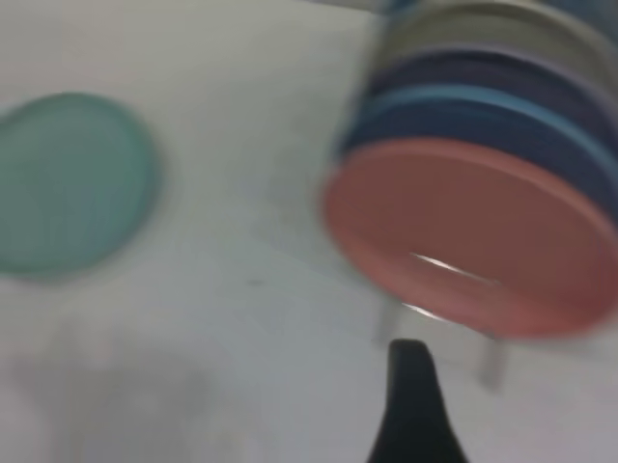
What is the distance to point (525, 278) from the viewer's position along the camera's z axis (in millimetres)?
420

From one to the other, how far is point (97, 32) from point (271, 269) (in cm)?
36.7

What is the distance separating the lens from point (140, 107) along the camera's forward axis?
0.608 metres

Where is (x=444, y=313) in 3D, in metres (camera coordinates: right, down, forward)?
(0.111, 0.061, 0.464)

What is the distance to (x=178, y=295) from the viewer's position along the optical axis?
0.506 meters

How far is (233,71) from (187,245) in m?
0.204

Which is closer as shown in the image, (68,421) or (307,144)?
(68,421)

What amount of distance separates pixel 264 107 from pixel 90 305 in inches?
9.88

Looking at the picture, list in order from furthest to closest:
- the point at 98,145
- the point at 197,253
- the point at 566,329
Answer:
the point at 98,145 > the point at 197,253 > the point at 566,329

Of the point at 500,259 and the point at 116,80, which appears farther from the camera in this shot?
the point at 116,80

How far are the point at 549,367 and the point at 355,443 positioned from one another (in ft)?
0.511

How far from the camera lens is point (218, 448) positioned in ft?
1.459

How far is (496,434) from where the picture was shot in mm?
425

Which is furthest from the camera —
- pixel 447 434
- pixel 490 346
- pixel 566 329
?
pixel 490 346

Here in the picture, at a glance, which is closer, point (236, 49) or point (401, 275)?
point (401, 275)

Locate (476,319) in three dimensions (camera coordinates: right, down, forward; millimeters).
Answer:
(133, 64, 455)

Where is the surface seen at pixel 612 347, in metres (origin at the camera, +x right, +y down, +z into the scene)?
(0.231, 0.083, 0.444)

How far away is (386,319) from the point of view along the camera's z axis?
474 mm

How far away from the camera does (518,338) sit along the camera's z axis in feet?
1.433

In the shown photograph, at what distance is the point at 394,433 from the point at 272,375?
386 millimetres

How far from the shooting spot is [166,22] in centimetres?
66.1

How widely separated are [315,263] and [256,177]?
10.8cm

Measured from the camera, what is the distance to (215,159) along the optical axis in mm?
567
